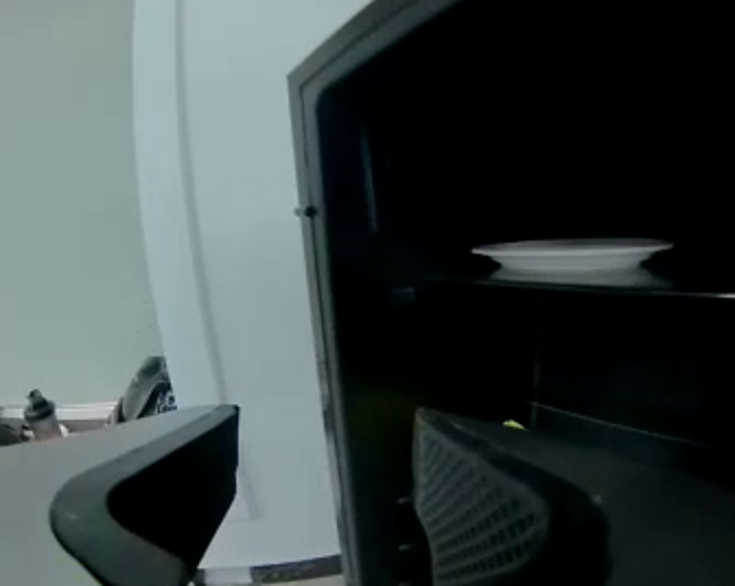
1. From this vantage point, how far off is the spot at pixel 171,110?
0.521 m
2. Looking at this photo, what's the depth of the spot at pixel 265,353?
0.654 m
3. Determine whether the spot at pixel 285,132 is located at a distance greater than 0.2 m from the camera.
yep
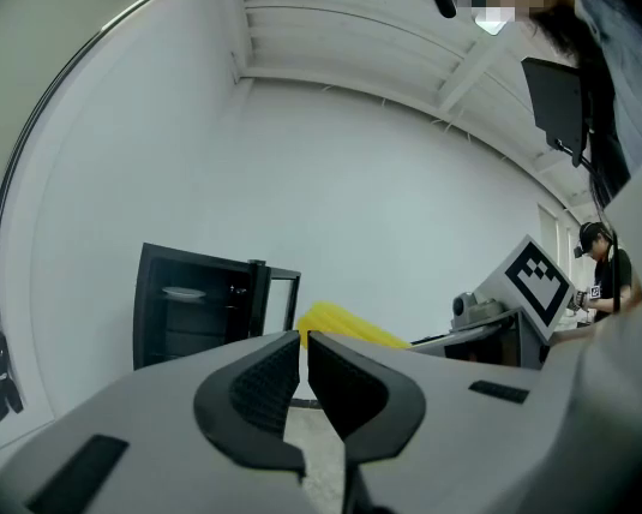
4. From this vantage point, how far off is the spot at pixel 351,292?
1.239 m
5. Looking at this photo, what's the depth of the spot at pixel 167,275?
0.570 m
6. Determine whether the spot at pixel 299,297 is located at a distance greater than 0.6 m from the camera.
yep
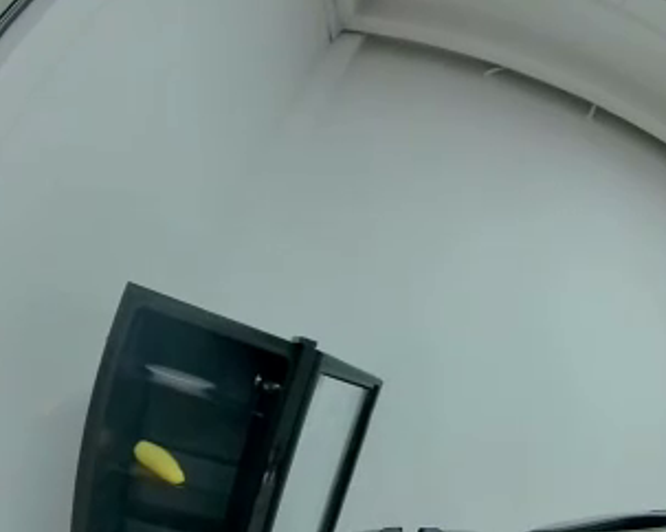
7. From this vantage point, how far off is the spot at pixel 612,282?
1.134 m
8. Looking at this photo, what's the depth of the spot at pixel 398,352?
1.199 m
9. Determine whether the spot at pixel 242,282 is located at a distance greater than 0.61 m from the camera.
yep
